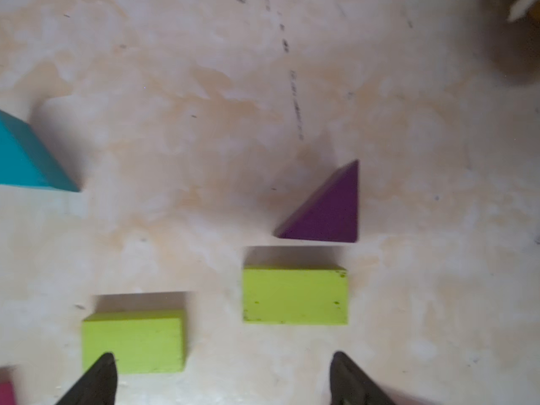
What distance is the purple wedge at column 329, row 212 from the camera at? It's 15.8 centimetres away.
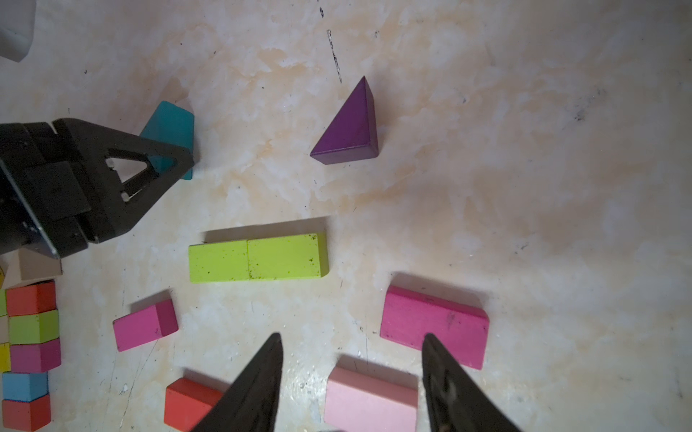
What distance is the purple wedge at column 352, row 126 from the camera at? It's 15.1 centimetres away.
